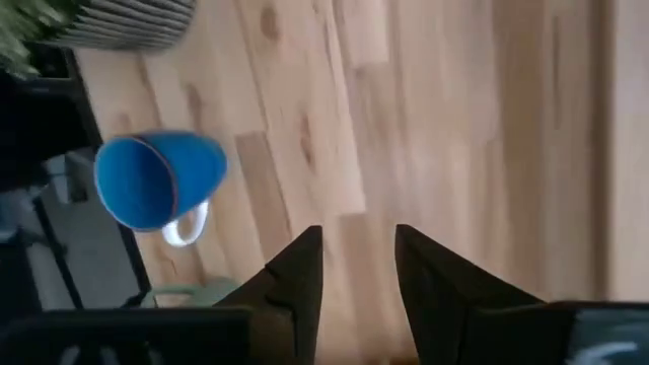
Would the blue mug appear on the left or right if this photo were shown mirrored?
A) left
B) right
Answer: B)
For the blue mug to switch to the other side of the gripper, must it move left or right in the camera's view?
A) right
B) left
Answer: A)
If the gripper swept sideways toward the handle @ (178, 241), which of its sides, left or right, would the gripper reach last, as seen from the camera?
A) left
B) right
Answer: A)
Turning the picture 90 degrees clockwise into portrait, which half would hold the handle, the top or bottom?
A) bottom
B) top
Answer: B)
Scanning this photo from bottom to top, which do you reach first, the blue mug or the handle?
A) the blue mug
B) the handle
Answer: B)
